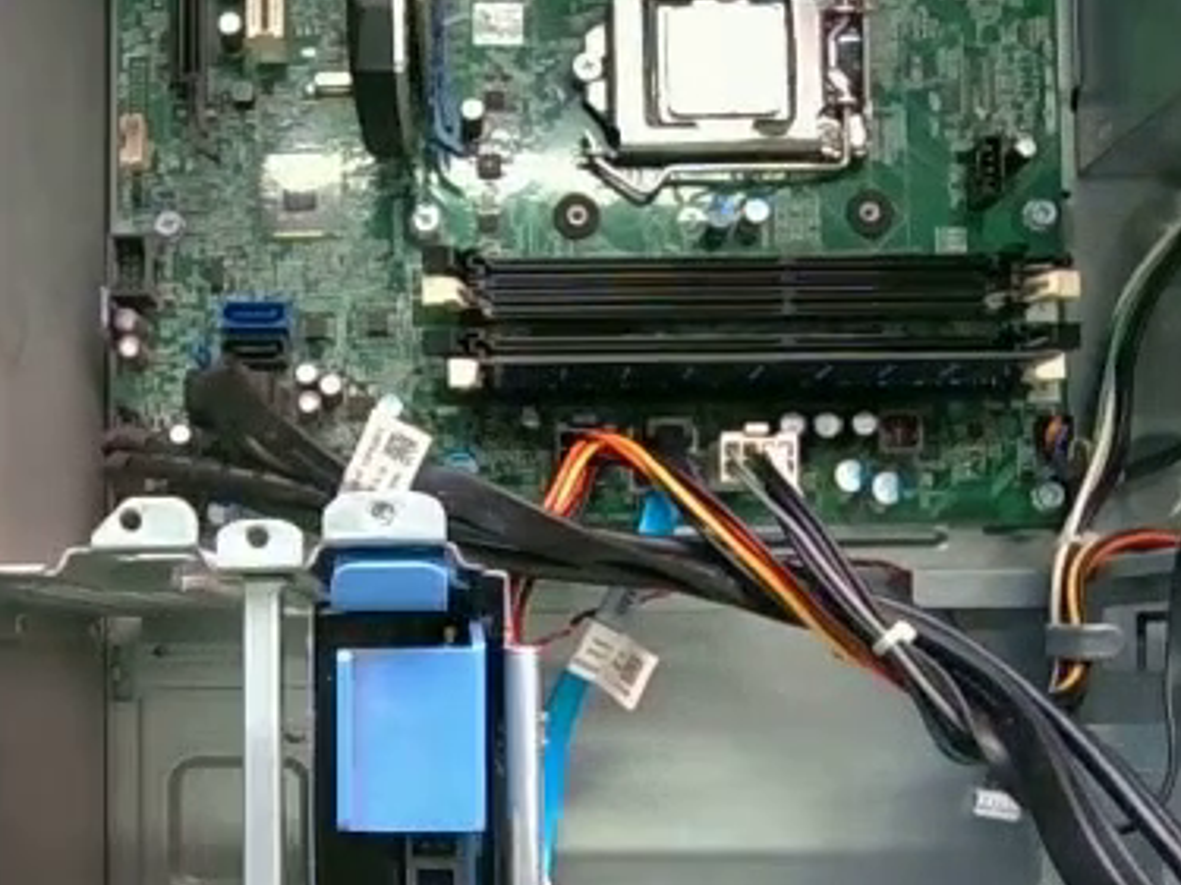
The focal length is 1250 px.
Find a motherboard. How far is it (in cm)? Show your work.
Pixel: (533, 152)
Opposite edges: (118, 198), (1066, 198)
Size in pixels = 1066 - 118 = 948 px
Physical size ≈ 24.4 cm
Distance from the camera = focal length × physical size / size in pixels = 1250 × 24.4 / 948 = 32.2 cm
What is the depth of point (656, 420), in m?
0.296
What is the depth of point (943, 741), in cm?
26.1
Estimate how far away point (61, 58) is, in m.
0.282
